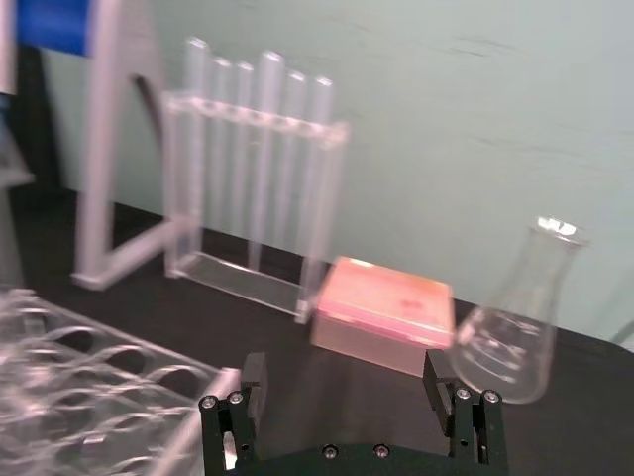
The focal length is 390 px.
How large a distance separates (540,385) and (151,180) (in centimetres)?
85.1

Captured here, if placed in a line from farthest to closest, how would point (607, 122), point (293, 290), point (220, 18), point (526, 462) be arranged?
point (220, 18)
point (607, 122)
point (293, 290)
point (526, 462)

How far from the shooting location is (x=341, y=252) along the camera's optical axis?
840 millimetres

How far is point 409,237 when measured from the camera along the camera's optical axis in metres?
0.78

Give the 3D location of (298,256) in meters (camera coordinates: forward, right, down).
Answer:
(0.509, -0.023, 0.023)

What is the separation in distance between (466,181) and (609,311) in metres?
0.37

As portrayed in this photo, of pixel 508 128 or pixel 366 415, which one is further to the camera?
pixel 508 128

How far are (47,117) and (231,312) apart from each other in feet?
2.45

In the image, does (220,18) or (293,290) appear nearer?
(293,290)

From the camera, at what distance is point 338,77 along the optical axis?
685mm

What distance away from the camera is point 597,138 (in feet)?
2.02

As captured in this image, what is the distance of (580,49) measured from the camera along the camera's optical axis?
57.1cm

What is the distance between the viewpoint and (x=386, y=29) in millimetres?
630

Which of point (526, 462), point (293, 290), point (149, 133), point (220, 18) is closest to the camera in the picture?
point (526, 462)

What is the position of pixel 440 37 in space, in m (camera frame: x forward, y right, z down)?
(0.614, 0.196, -0.320)

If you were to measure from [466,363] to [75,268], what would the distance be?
1.385 feet

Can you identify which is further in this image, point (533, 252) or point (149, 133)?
point (149, 133)

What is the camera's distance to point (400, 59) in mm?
644

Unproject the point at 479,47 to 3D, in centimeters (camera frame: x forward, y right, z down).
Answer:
(60.5, 25.5, -30.0)

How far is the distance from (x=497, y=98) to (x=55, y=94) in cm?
88.5

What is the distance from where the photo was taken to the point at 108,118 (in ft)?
1.12

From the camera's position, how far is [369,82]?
67.4 centimetres

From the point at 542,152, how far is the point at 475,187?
119mm
